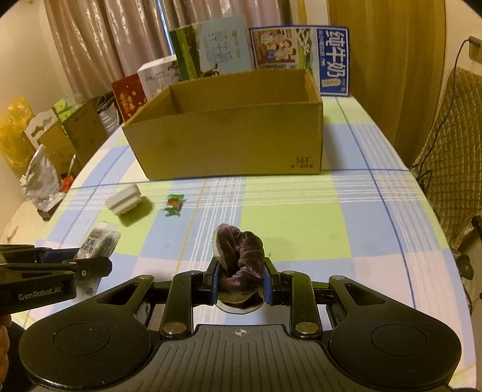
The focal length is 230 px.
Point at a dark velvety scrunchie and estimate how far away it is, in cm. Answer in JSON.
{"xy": [238, 251], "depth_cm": 13.5}
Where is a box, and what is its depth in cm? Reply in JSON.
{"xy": [255, 121], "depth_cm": 31.0}
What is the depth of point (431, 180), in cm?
62.9
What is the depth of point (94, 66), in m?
1.271
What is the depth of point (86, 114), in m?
1.096
